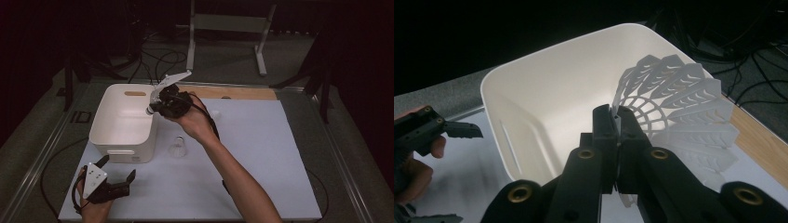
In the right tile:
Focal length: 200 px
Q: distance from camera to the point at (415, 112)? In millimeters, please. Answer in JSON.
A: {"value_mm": 239}
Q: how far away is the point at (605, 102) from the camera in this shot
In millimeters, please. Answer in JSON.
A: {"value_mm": 409}
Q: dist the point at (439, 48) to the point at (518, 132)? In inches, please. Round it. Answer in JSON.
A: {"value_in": 41}
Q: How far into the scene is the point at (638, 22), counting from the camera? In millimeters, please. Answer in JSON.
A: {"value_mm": 1541}
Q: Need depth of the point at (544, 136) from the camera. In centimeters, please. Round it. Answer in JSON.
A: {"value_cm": 36}
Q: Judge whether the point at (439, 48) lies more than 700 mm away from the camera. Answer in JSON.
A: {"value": true}
